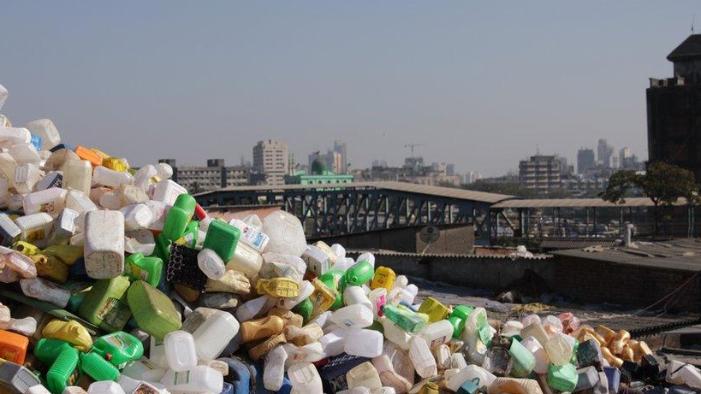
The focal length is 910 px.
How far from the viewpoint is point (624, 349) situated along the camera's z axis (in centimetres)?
772

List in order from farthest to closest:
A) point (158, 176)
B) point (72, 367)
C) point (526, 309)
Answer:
point (526, 309), point (158, 176), point (72, 367)

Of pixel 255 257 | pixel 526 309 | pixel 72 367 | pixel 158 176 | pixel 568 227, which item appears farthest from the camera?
pixel 568 227

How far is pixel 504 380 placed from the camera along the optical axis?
6.10 m

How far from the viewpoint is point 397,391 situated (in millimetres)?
6170

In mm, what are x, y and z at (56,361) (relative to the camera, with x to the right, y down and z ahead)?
(-1696, 947, 5225)

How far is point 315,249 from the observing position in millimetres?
6977

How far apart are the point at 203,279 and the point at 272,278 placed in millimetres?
473

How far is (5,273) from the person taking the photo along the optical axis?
18.4 ft

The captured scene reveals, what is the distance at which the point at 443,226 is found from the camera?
24539 mm

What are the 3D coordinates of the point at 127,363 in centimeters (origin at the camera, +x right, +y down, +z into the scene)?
(-135, 101, 547)

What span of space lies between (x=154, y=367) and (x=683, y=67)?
195 ft

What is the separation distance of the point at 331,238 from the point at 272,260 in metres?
18.7

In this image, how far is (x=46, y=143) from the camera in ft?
25.4

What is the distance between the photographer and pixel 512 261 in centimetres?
1771

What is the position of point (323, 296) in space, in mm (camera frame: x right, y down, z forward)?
(-193, 706, 6435)

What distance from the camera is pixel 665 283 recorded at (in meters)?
15.8

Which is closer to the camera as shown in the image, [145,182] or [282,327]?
[282,327]

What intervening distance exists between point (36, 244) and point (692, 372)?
489cm

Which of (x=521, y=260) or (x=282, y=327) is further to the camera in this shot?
(x=521, y=260)

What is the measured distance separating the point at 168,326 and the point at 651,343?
6025mm

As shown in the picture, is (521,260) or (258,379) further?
(521,260)

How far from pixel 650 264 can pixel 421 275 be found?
4.59 m
